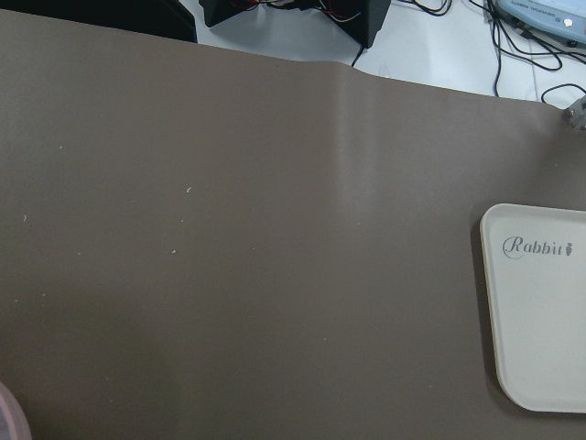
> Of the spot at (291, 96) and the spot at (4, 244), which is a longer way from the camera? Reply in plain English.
Of the spot at (291, 96) and the spot at (4, 244), the camera is farther from the spot at (291, 96).
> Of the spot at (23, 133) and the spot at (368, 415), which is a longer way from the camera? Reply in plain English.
Of the spot at (23, 133) and the spot at (368, 415), the camera is farther from the spot at (23, 133).
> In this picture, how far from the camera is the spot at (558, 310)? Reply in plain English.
Looking through the camera, the spot at (558, 310) is about 46.6 cm away.
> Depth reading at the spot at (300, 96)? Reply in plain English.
Looking through the camera, the spot at (300, 96) is about 52.8 cm away.
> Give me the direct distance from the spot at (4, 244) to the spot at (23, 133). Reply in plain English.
The Euclidean distance from the spot at (4, 244) to the spot at (23, 133) measures 12.8 cm.
